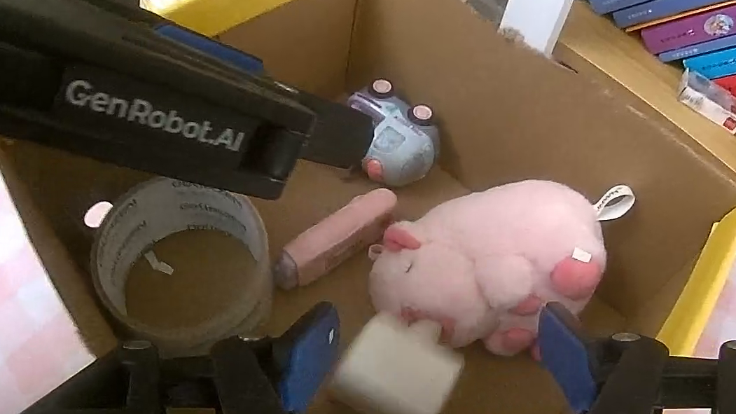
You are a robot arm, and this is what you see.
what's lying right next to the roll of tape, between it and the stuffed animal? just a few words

a pink tube-shaped object

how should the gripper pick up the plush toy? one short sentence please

close gently around its soft body and lift without squeezing too hard.

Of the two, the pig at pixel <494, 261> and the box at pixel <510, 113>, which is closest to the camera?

pig

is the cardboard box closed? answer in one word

no

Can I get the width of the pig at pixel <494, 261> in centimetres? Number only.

10.5

